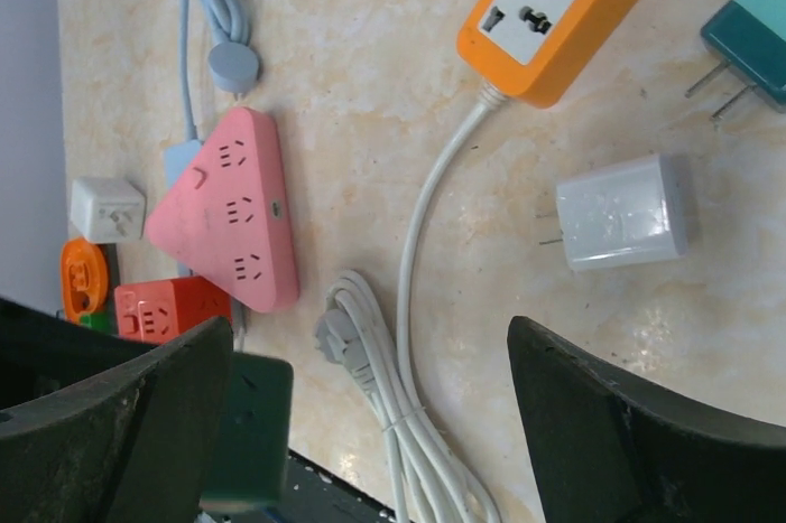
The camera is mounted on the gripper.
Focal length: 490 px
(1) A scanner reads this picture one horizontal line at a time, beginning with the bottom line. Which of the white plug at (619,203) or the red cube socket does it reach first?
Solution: the red cube socket
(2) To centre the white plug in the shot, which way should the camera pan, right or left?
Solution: right
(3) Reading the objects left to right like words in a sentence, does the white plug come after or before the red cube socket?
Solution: after
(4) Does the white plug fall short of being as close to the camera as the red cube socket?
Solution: no
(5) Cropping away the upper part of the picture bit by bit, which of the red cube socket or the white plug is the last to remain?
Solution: the red cube socket
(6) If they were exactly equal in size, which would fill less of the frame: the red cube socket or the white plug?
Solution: the red cube socket
